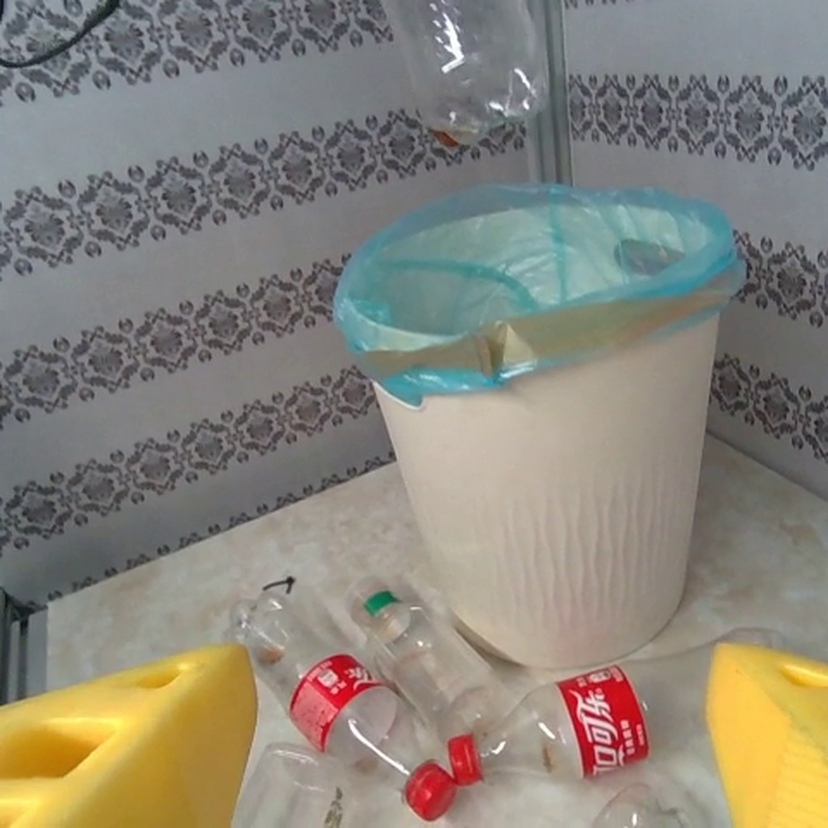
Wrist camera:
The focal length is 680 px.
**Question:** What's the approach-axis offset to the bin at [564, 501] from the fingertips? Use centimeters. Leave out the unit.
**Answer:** 28.6

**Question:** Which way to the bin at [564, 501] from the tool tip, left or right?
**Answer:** right

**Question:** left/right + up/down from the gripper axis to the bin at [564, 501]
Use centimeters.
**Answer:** right: 5.4, down: 15.3

